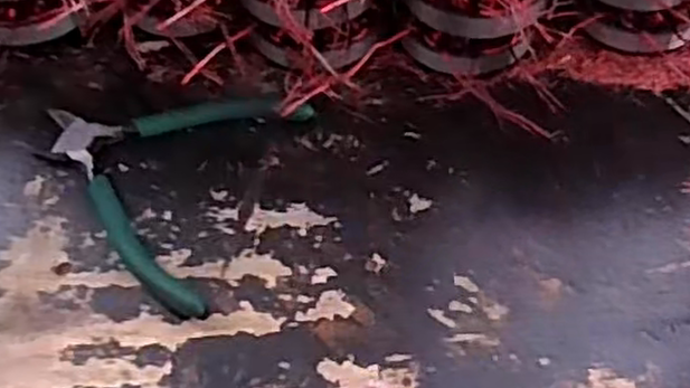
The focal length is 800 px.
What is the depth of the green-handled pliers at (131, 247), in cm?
43.5
